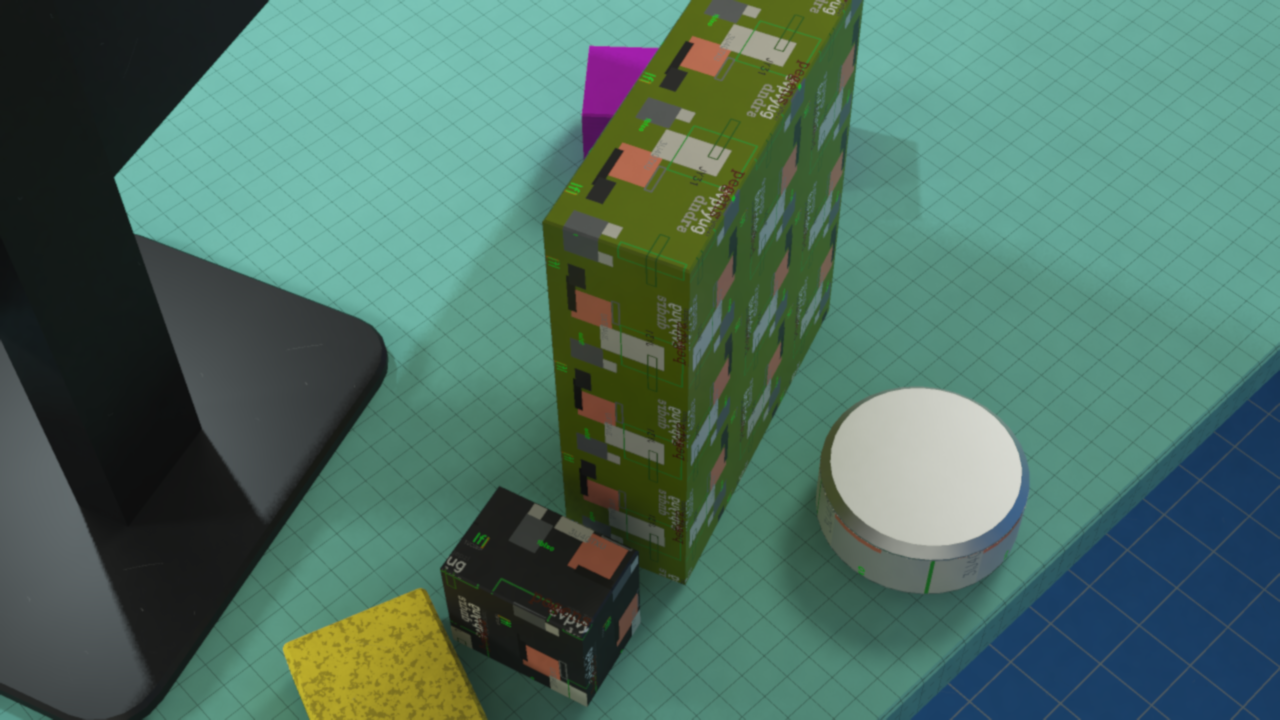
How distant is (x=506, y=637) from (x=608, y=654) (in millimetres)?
41

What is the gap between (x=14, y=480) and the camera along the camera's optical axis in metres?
0.77

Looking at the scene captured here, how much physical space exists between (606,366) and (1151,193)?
35.1cm

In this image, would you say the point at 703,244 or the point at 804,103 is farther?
the point at 804,103

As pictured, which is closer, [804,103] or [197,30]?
[804,103]

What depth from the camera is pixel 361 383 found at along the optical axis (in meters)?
0.80

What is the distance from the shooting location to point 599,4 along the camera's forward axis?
3.155ft

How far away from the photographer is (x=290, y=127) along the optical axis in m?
0.91

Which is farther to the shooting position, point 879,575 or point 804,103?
point 879,575

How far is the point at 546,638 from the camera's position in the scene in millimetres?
685

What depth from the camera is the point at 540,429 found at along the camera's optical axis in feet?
2.61

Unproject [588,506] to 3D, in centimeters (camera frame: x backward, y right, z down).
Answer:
(-73.2, -2.1, 5.9)

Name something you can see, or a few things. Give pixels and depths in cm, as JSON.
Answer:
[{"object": "box", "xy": [697, 266], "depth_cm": 59.4}]

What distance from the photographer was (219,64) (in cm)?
93.7

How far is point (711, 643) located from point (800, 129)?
8.30 inches

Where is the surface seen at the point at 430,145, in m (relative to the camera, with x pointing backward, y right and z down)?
(-0.900, -0.103, -0.106)

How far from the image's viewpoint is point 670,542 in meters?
0.72

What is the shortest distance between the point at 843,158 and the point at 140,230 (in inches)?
13.53
